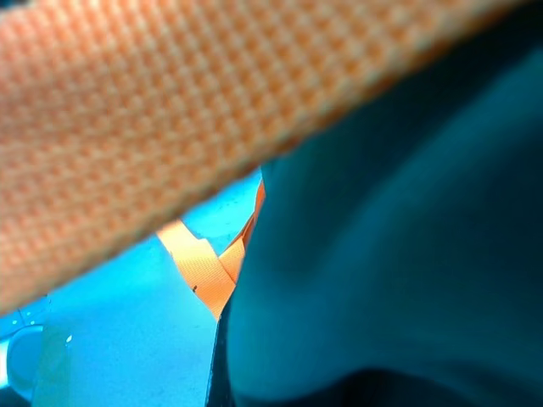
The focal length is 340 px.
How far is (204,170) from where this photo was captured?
0.06m

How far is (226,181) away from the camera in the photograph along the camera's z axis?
6.3 centimetres

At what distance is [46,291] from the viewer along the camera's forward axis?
0.06 m

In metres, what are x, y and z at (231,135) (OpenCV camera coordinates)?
(-0.007, -0.013, 0.062)

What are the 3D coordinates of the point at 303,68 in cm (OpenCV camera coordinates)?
(0.6, -2.4, 5.9)

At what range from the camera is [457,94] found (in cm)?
5.0

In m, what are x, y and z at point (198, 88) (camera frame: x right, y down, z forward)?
(-0.013, -0.021, 0.061)

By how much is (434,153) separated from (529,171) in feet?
0.04

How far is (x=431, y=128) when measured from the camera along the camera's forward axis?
2.11 inches

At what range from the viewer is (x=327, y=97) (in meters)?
0.06

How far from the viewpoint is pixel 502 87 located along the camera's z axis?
47 millimetres

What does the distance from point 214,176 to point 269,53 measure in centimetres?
2.4

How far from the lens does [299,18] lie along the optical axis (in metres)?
0.06

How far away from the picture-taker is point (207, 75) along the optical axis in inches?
2.40

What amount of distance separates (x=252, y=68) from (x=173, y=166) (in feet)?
0.08

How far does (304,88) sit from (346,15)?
0.046ft

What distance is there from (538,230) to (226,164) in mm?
51
